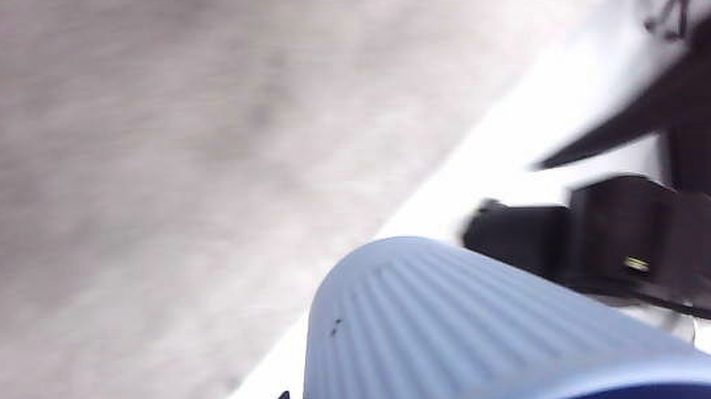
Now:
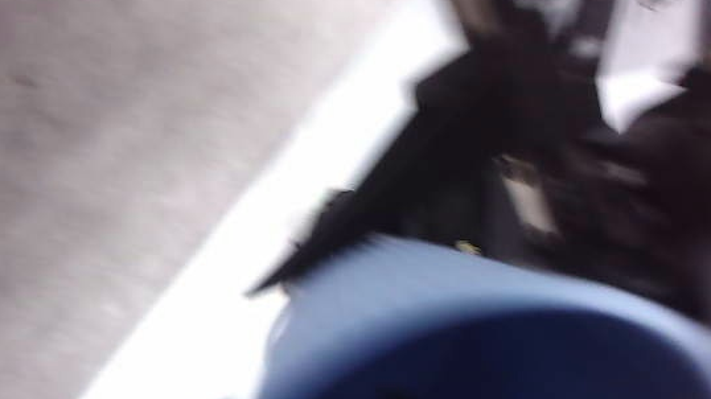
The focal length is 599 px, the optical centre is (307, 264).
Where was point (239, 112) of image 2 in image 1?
[425, 113]
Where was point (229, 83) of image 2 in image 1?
[421, 85]
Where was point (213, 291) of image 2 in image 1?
hidden
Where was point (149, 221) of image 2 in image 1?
[343, 203]
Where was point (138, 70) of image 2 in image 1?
[354, 64]
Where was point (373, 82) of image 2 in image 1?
[538, 98]
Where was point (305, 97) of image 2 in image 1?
[480, 105]
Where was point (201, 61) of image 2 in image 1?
[403, 61]
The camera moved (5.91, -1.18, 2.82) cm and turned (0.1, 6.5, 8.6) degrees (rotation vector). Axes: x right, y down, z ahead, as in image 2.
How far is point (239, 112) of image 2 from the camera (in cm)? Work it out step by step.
In image 1: (425, 113)
Lens distortion: small
Corrected for the turn = (425, 113) rotated by (-0.1, -6.5, -8.6) degrees = (333, 105)
Disparity in x = 333 − 239 = 94 px
Pixels from centre = 333 − 307 = 26 px
Depth = (focal length × move right − pixels from centre × move ahead) ÷ disparity = (599 × 5.91 − 26 × 2.82) ÷ 94 = (3540.09 − 73.32) ÷ 94 = 3466.77 ÷ 94 = 36.9 cm
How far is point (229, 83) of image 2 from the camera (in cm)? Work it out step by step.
In image 1: (421, 85)
Lens distortion: small
Corrected for the turn = (421, 85) rotated by (-0.1, -6.5, -8.6) degrees = (325, 79)
Disparity in x = 325 − 229 = 96 px
Pixels from centre = 325 − 307 = 18 px
Depth = (focal length × move right − pixels from centre × move ahead) ÷ disparity = (599 × 5.91 − 18 × 2.82) ÷ 96 = (3540.09 − 50.76) ÷ 96 = 3489.33 ÷ 96 = 36.3 cm
